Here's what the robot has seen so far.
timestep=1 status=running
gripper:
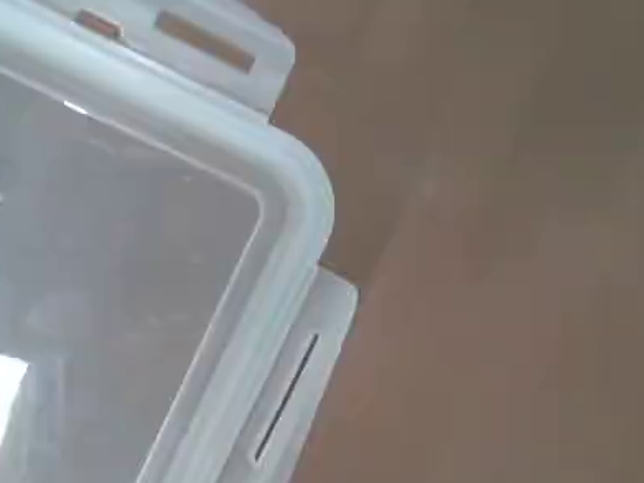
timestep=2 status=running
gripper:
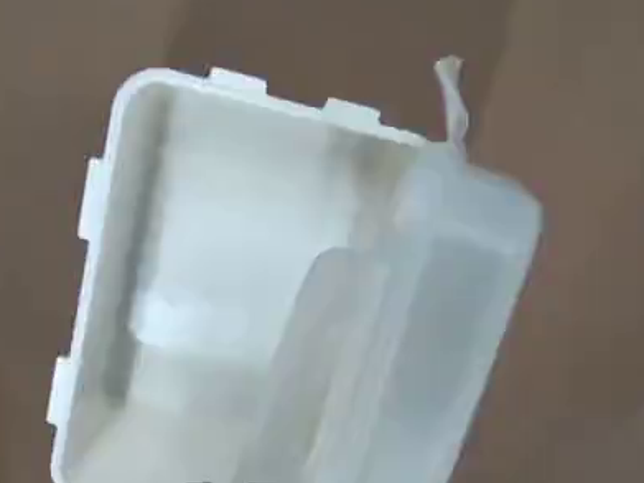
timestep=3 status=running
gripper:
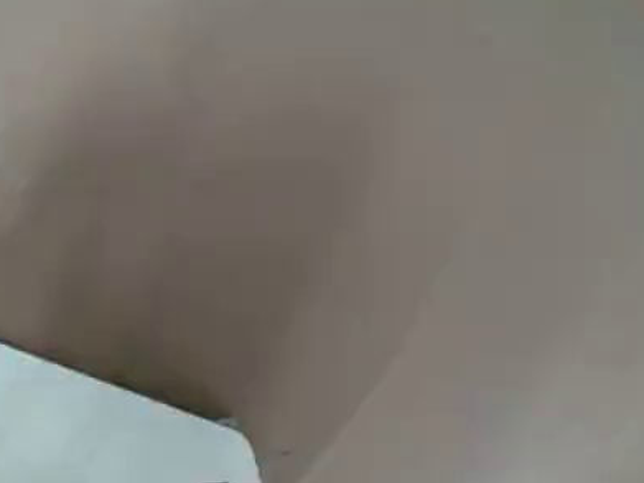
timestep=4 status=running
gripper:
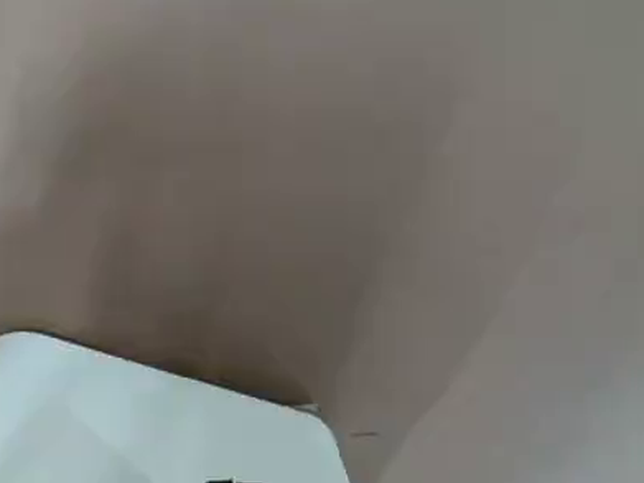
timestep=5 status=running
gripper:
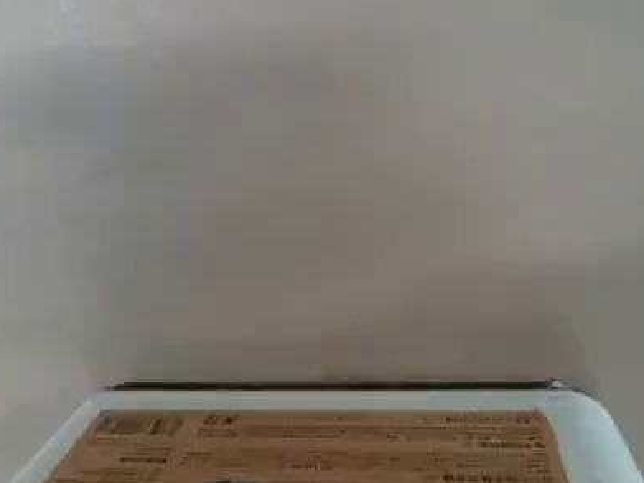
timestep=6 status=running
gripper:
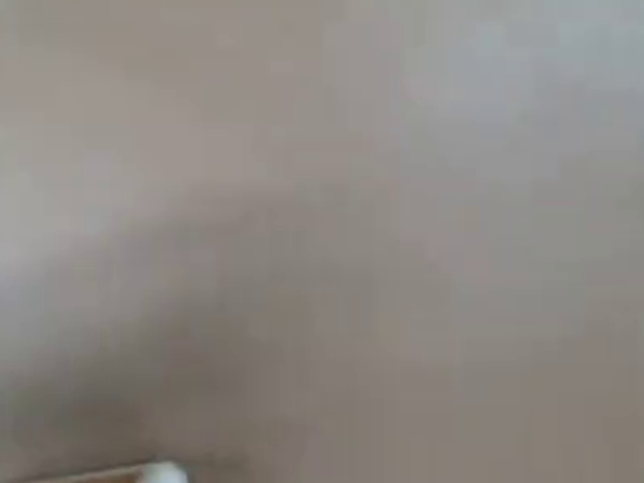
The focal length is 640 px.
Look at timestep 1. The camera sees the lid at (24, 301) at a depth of 26.2 centimetres.
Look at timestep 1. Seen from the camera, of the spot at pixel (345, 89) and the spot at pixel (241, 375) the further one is the spot at pixel (345, 89).
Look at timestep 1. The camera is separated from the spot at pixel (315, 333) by 28.3 centimetres.
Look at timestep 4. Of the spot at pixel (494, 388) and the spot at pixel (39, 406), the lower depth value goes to the spot at pixel (39, 406).
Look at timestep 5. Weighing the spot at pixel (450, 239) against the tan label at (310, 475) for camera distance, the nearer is the tan label at (310, 475).
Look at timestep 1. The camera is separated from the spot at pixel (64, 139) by 26.2 centimetres.
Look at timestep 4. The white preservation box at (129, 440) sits 17.3 centimetres from the camera.
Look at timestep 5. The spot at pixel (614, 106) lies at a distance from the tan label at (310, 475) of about 13.8 centimetres.
